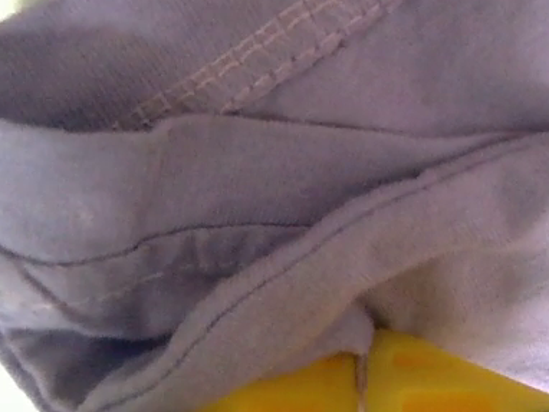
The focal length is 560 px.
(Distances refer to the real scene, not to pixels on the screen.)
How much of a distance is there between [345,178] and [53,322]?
42mm

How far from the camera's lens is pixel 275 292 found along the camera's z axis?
0.237 ft

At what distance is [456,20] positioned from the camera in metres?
0.06

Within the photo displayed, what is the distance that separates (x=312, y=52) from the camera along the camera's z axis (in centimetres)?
6.4

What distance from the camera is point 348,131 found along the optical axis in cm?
6.9

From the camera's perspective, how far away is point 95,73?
0.215 feet

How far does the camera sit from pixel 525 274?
81 millimetres

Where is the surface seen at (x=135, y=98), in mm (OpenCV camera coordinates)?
(-16, -13, 67)

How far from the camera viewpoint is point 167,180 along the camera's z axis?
0.07 meters

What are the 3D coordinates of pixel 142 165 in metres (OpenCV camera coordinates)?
(-0.015, -0.005, 0.068)

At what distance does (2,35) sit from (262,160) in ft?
0.11

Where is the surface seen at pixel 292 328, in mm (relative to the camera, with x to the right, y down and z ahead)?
(2, 15, 74)

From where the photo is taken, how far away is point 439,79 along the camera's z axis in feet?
0.22

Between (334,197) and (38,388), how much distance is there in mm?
47

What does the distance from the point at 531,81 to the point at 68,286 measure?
6.4 cm

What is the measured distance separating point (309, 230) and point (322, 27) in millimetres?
26

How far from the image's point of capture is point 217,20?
0.06 meters

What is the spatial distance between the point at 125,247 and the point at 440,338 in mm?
49
